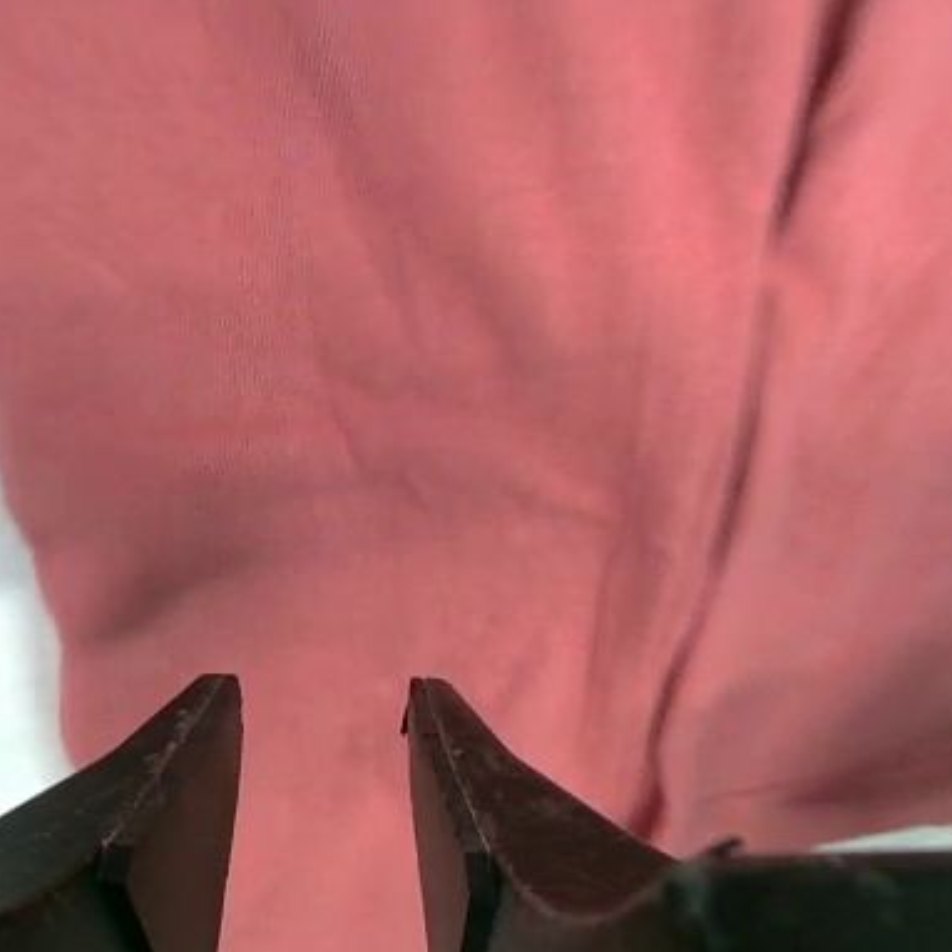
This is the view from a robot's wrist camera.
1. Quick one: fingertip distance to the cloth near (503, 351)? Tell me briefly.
Measured from the fingertips, the cloth near (503, 351) is 6cm away.
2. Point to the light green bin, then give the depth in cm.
I don't see any light green bin in this image.
